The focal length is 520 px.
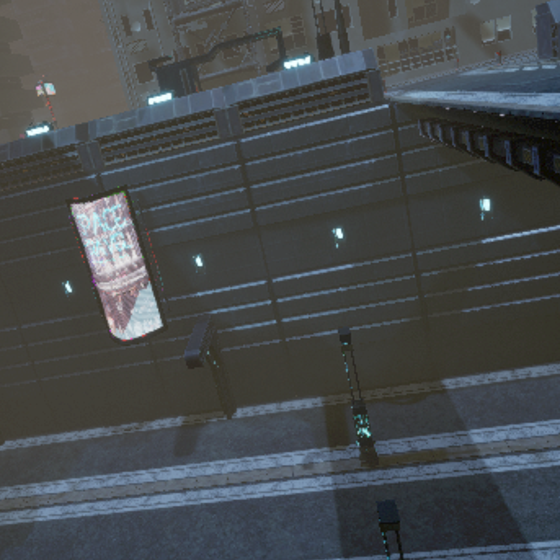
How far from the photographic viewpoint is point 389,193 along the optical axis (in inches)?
830

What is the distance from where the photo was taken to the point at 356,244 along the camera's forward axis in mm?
22027

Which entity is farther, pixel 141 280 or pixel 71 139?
pixel 141 280

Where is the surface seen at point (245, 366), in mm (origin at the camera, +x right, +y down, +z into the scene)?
(-1691, 3865, 24056)

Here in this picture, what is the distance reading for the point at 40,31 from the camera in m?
58.1

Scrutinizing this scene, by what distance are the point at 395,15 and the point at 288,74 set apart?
1693cm

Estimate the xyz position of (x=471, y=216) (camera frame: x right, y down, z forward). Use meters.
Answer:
(7.37, -2.60, 21.61)

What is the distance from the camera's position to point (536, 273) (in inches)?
882

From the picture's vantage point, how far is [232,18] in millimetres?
30208

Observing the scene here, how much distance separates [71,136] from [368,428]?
16.5 m

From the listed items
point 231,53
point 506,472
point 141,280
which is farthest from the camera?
point 231,53

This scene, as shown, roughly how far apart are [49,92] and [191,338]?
22479 mm

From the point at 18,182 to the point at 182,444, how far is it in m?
13.5

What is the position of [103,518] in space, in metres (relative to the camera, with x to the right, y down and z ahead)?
(-6.67, 8.85, 19.41)

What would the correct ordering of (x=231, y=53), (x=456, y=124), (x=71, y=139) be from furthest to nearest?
1. (x=231, y=53)
2. (x=71, y=139)
3. (x=456, y=124)

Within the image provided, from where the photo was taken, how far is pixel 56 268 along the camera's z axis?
22.3m

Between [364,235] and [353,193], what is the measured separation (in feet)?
6.25

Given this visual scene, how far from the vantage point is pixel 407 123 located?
20.3 metres

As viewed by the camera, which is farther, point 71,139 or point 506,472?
point 71,139

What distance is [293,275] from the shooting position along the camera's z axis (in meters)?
22.4

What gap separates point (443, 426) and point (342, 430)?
3783 mm

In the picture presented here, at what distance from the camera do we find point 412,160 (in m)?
20.6

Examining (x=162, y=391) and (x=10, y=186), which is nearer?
(x=10, y=186)
